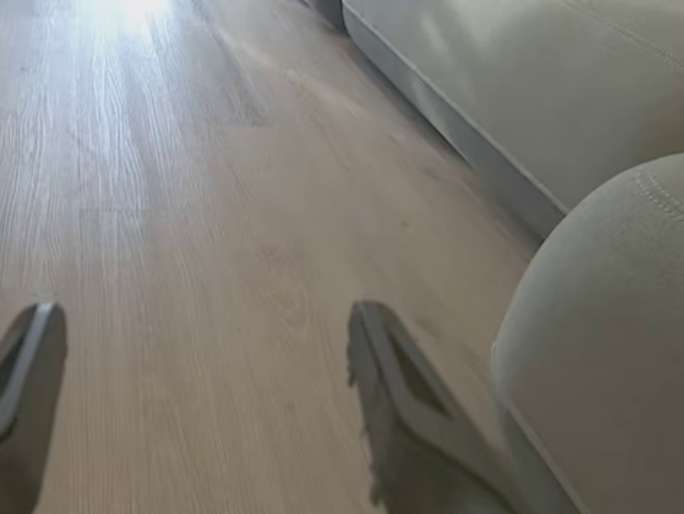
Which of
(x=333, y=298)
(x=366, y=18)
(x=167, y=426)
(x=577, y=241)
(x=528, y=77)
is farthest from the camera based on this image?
(x=366, y=18)

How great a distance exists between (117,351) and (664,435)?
0.520m

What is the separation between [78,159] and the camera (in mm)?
1087

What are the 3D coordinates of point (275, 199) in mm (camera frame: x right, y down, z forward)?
(-103, -88, 1086)

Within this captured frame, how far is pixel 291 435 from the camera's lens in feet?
2.318

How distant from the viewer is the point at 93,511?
59.1 centimetres

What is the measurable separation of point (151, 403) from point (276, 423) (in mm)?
129

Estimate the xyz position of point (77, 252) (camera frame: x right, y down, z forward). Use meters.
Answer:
(-0.345, -0.005, 0.889)

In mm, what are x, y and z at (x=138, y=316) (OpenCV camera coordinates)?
(-239, 70, 810)

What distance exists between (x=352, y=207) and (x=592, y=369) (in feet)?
1.959

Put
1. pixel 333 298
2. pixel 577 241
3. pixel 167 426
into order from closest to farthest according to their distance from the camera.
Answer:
1. pixel 577 241
2. pixel 167 426
3. pixel 333 298

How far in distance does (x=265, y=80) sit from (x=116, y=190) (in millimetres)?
574

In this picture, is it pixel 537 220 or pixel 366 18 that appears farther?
pixel 366 18

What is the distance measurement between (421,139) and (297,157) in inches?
10.67

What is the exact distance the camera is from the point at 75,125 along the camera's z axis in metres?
1.190

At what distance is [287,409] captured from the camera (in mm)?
735

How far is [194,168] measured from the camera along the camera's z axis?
1123 mm

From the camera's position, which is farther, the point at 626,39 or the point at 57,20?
the point at 57,20

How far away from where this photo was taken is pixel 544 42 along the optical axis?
3.313ft

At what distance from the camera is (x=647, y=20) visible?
0.912 meters

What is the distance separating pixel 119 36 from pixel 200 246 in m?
0.878

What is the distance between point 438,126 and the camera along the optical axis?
1294 mm

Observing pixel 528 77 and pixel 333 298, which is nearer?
pixel 333 298
